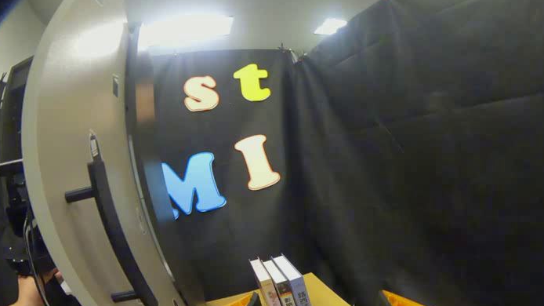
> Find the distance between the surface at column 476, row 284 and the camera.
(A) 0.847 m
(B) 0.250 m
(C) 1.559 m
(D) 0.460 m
D
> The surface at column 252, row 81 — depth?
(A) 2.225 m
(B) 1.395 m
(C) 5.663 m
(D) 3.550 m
B
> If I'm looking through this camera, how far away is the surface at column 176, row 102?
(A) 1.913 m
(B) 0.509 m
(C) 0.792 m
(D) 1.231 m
D
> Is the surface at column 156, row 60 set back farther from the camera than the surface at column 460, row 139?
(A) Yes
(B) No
A
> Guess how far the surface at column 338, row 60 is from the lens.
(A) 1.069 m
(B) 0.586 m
A
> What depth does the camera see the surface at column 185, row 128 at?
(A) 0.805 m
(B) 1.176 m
B
